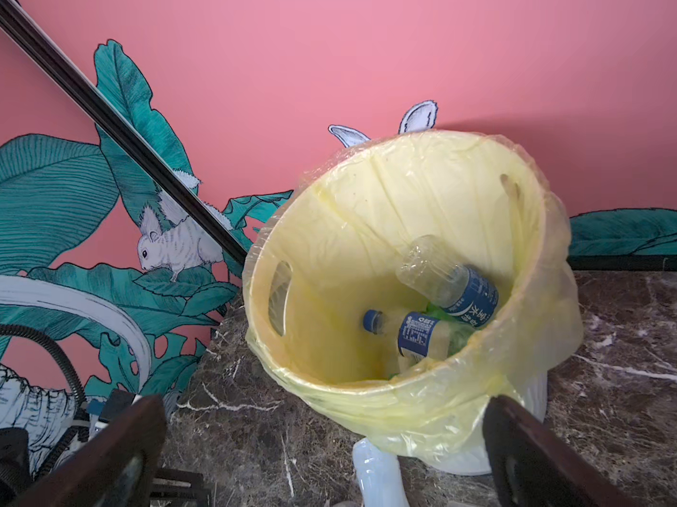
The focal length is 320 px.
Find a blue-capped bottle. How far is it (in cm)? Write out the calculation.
Location: (432, 271)
Edge pixels: (435, 304), (465, 261)
Size in pixels = √((465 − 435)² + (304 − 261)²) = 52 px
True size ≈ 6.4 cm
Distance from the camera = focal length × true size ÷ size in pixels = 320 × 6.4 ÷ 52 = 39.4 cm
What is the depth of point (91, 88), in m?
0.632
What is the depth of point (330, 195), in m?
0.390
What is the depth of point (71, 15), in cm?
53.0
